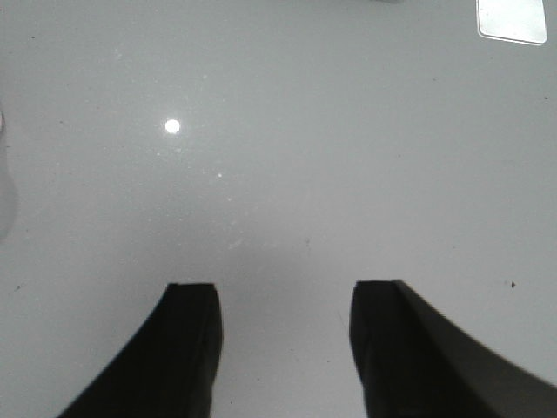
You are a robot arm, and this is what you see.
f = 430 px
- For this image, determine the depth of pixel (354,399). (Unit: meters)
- About 0.281 m.
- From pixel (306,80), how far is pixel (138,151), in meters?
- About 0.154 m.
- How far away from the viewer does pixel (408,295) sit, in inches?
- About 3.9 in.
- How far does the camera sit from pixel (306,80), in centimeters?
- About 37.3 cm.
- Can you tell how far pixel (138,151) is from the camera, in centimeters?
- About 33.9 cm.
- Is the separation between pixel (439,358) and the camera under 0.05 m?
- Nope.
